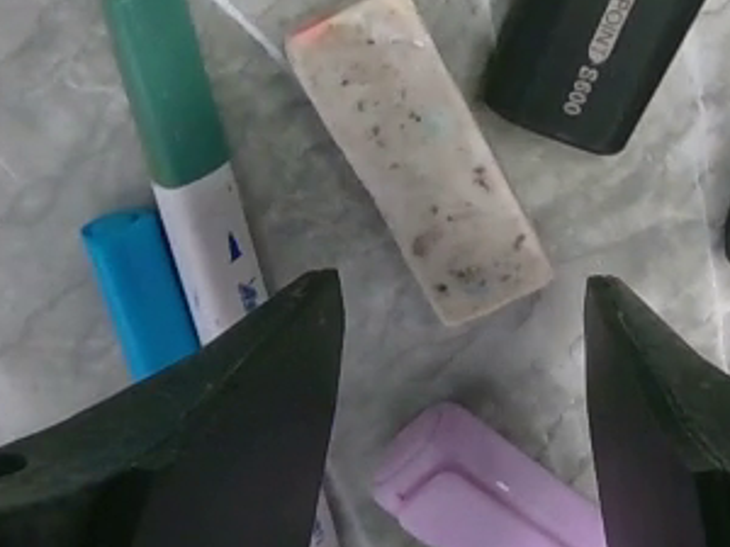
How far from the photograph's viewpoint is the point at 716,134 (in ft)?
0.50

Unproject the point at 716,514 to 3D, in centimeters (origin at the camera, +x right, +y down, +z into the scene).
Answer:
(2.3, 1.6, 6.3)

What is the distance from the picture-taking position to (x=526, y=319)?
0.17 meters

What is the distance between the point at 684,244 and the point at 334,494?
0.08m

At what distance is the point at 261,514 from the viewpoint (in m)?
0.11

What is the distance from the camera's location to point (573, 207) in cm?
16.0

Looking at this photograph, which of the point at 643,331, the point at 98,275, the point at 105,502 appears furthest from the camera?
the point at 98,275

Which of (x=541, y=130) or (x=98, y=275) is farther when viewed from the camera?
(x=98, y=275)

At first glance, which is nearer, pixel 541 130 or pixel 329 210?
pixel 541 130

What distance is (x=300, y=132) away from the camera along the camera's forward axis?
157 mm

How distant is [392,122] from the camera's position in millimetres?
142

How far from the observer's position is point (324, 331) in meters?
0.14

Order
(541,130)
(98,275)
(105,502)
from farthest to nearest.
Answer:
(98,275)
(541,130)
(105,502)

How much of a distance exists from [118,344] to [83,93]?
4.6 cm

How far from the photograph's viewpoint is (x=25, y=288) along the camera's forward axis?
0.17m

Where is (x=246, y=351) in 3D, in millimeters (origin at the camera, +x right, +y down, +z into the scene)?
(-13, 8, 112)

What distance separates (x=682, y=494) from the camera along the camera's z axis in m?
0.07

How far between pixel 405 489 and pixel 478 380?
23 millimetres

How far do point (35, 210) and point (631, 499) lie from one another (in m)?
0.11

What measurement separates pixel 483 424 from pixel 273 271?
4.7 centimetres

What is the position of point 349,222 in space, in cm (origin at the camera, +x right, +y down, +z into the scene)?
(-0.2, -0.9, 16.4)

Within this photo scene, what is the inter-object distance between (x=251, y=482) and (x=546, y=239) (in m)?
0.08

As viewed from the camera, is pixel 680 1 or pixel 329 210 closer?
pixel 680 1
